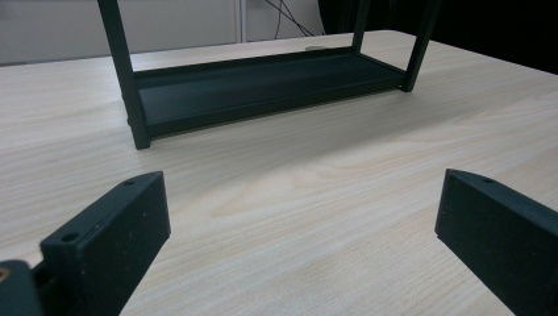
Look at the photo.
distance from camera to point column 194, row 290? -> Roughly 11.3 centimetres from the viewpoint.
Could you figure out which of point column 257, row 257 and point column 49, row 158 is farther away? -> My answer is point column 49, row 158.
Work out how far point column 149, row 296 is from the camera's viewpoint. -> 11.0 centimetres, roughly.
